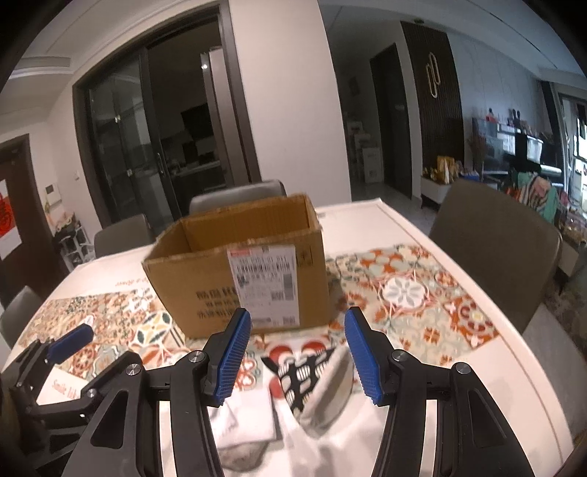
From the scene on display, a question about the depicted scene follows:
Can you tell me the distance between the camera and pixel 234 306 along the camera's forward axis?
0.910 feet

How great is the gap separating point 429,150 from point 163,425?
2815 mm

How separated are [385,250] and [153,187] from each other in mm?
1795

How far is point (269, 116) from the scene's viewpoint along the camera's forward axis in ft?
4.038

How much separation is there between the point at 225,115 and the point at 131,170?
897 millimetres

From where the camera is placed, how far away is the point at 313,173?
144.1cm

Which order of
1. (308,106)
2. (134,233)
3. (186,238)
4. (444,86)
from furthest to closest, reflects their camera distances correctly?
(444,86) > (308,106) > (134,233) > (186,238)

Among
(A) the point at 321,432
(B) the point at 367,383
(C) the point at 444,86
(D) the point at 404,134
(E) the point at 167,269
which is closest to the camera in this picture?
(B) the point at 367,383

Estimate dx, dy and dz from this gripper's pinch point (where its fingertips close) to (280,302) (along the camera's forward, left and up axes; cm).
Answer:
(14.7, 2.1, -2.4)

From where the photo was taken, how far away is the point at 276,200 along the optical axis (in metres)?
0.356

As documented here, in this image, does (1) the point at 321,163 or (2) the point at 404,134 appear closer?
(1) the point at 321,163

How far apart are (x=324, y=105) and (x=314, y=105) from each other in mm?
63

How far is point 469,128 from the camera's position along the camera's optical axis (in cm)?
182.2

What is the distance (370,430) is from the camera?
169 mm

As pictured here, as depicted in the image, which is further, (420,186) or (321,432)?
(420,186)

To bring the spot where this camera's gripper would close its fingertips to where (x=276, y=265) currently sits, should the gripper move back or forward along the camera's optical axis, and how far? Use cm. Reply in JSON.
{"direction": "forward", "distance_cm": 11.8}

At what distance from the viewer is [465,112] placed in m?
1.729

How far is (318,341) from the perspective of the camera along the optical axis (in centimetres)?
28.9

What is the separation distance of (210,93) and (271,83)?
54.8cm

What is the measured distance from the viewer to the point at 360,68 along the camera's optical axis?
2.615 m

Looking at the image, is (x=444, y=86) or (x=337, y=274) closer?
(x=337, y=274)

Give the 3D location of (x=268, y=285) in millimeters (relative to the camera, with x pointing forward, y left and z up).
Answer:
(261, 33, -38)

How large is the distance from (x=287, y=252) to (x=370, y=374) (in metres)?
0.177

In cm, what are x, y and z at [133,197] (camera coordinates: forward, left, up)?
(152.0, 138.9, 47.5)

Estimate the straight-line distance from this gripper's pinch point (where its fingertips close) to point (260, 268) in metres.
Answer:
0.128

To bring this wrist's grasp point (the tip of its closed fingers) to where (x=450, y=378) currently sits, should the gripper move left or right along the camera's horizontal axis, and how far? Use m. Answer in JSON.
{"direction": "right", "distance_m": 0.057}

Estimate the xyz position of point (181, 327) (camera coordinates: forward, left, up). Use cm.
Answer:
(29.9, 17.6, -11.3)
